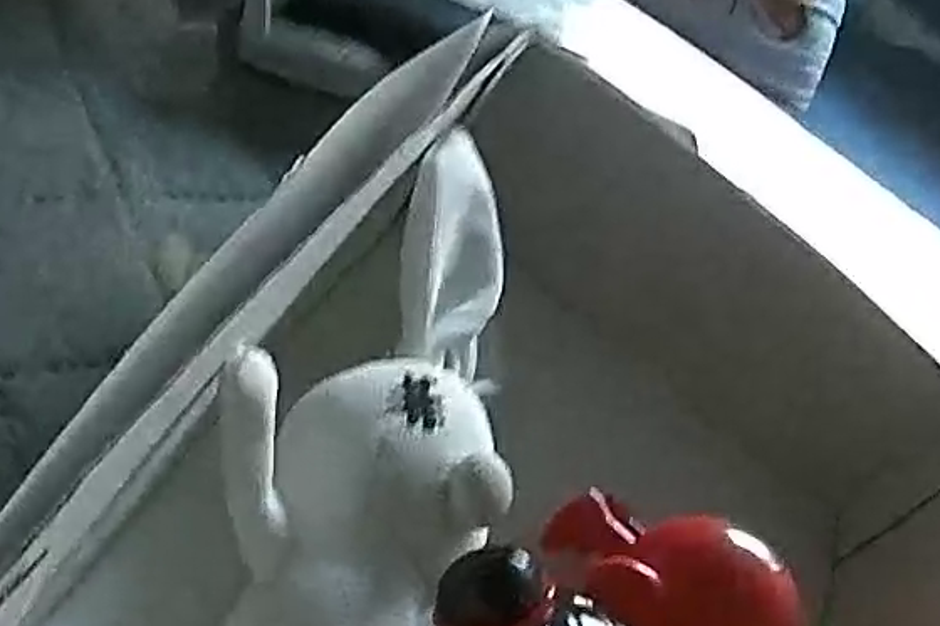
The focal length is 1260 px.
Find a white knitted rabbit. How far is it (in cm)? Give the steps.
Location: (375, 480)
Edge pixels: (220, 447), (497, 455)
Size in the image = sqrt((497 - 220)^2 + (455 - 447)^2) = 277 px
Actual size ≈ 5.7 cm
Distance = focal length * actual size / size in the image = 1260 * 5.7 / 277 = 25.9 cm
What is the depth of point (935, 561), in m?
0.325
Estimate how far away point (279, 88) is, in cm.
40.4
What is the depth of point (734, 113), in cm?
57.9
